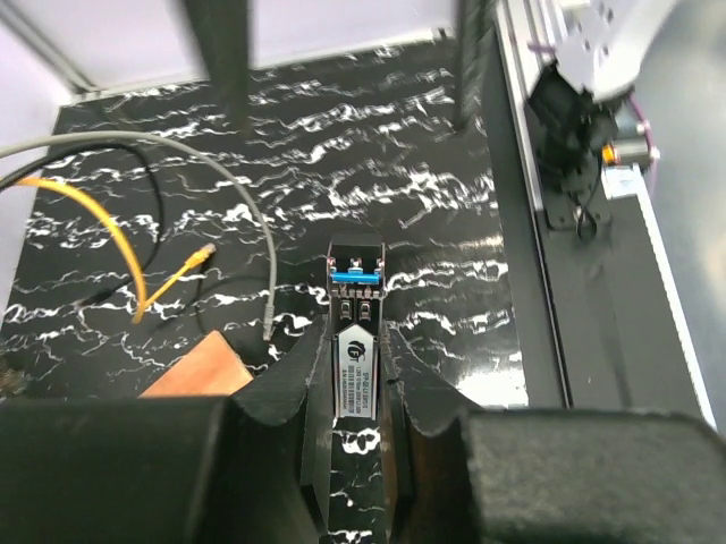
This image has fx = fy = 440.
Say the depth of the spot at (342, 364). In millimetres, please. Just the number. 124
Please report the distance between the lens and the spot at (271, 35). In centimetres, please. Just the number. 71
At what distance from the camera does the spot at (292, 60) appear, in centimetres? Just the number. 70
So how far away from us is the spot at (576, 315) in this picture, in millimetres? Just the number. 489
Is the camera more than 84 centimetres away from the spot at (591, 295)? nope
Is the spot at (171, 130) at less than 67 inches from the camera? yep
